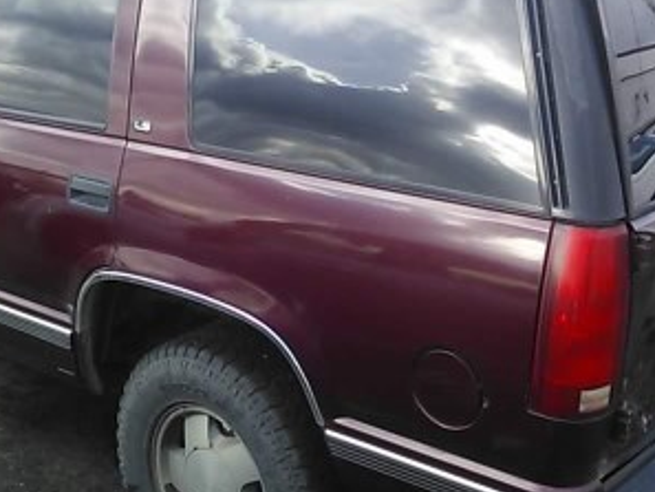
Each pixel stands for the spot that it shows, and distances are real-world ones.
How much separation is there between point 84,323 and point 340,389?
937mm

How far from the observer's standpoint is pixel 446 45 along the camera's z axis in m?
2.50

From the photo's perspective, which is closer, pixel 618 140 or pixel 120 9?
pixel 618 140

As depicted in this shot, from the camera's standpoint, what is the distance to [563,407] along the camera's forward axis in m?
2.34

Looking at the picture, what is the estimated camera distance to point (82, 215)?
3.14 meters

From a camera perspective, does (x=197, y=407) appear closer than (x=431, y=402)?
No

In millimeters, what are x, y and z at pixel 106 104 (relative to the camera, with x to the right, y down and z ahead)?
(-613, -392, 3124)

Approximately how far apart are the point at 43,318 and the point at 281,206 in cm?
105

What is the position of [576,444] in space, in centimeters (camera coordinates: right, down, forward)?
(52, 41, 238)

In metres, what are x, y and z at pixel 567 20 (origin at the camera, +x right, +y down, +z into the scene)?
(0.50, -0.47, 2.36)

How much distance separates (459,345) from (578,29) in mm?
702

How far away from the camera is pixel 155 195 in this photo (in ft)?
9.66

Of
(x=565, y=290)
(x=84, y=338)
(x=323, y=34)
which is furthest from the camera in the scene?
(x=84, y=338)

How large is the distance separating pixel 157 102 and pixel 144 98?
53mm

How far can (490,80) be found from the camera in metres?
2.42

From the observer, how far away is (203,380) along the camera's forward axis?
2.92m

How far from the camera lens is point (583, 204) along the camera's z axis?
7.53ft

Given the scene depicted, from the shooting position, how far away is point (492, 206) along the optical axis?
238cm

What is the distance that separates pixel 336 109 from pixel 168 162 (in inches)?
21.0

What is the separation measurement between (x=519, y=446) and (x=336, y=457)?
507mm

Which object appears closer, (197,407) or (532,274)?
(532,274)

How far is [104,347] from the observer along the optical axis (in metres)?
3.28

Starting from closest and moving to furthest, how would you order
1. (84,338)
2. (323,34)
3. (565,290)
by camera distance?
(565,290) < (323,34) < (84,338)
